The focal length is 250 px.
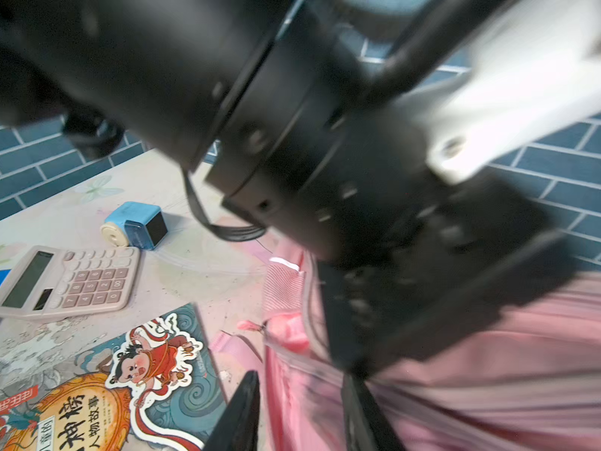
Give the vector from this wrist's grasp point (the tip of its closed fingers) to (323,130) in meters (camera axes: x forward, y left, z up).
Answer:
(-0.027, -0.007, 0.076)

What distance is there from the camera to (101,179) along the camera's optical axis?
2.064 ft

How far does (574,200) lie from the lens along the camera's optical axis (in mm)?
416

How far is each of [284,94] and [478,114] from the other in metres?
0.051

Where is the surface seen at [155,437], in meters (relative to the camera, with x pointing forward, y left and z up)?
(0.250, 0.150, -0.204)

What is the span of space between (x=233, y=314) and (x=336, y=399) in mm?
196

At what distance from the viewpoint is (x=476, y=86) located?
66 mm

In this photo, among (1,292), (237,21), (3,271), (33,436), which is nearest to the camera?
(237,21)

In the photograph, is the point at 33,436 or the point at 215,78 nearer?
the point at 215,78

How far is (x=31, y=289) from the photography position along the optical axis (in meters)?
0.343

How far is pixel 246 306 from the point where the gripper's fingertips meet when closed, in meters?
0.298

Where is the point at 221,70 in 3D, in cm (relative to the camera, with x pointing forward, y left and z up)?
(6.1, 1.9, 3.4)

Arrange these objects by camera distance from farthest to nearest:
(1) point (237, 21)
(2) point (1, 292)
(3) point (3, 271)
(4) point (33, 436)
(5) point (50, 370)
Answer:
(3) point (3, 271), (2) point (1, 292), (5) point (50, 370), (4) point (33, 436), (1) point (237, 21)

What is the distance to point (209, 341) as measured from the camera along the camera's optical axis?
0.333m

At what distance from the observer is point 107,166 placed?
718 mm

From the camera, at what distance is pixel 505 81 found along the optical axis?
0.063 m

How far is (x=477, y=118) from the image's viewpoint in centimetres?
6.8

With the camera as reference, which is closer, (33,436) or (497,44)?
(497,44)

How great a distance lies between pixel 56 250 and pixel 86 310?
0.135 meters

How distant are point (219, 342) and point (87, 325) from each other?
7.52 inches

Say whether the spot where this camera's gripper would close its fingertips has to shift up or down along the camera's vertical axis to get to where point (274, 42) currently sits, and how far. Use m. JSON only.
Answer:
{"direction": "up", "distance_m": 0.092}

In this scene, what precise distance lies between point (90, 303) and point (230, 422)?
399mm

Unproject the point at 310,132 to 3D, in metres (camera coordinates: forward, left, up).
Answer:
(0.066, -0.003, 0.022)

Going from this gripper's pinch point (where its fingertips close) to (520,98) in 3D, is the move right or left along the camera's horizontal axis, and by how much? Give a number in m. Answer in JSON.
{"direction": "right", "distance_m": 0.055}

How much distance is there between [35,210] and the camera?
0.525 m

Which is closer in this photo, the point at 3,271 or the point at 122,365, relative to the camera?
the point at 122,365

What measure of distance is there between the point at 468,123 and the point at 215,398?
0.329m
